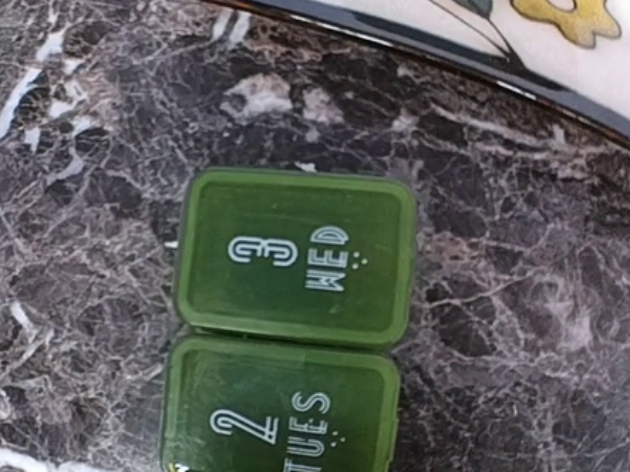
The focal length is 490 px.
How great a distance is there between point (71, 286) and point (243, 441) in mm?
62

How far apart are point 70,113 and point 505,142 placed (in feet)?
0.364

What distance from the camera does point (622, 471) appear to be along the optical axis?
9.5 cm

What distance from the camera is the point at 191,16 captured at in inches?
4.68

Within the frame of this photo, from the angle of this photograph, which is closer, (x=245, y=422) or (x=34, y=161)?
(x=245, y=422)

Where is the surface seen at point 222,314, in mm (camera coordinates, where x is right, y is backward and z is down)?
(-15, -79, 13)

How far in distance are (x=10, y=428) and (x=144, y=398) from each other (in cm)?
4.2

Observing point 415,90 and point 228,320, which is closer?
point 228,320

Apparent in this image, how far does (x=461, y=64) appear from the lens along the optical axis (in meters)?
0.094

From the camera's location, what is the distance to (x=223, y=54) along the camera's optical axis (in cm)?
11.6

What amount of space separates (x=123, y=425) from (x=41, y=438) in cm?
2.5

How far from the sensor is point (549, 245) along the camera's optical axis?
105mm

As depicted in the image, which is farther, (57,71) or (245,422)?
(57,71)

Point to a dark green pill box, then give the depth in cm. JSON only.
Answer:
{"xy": [280, 368], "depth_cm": 7.7}

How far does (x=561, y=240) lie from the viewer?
0.105 m

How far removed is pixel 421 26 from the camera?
0.318 feet

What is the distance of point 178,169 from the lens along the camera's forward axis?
11.1cm

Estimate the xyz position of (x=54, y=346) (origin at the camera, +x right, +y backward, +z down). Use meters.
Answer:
(-0.064, -0.106, 0.027)
